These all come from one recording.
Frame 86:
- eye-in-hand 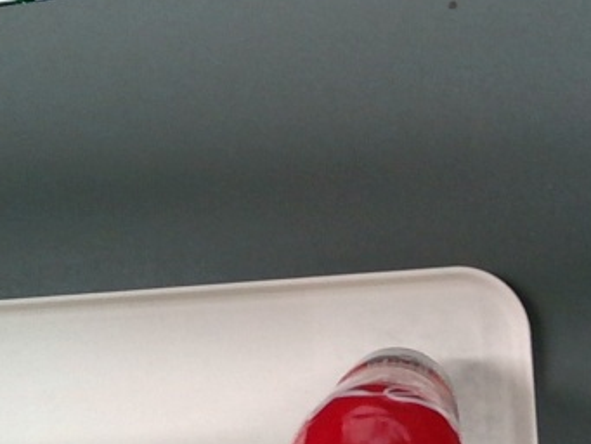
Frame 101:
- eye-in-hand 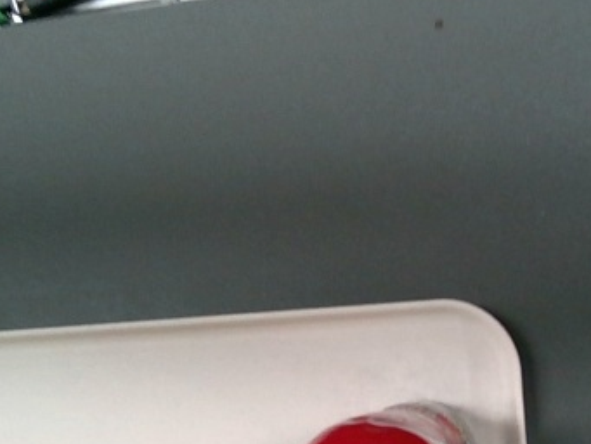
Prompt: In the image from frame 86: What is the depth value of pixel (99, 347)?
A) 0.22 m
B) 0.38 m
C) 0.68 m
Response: B

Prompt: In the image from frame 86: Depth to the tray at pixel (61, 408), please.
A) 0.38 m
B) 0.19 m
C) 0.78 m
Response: A

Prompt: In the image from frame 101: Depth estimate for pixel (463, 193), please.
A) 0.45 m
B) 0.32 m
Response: B

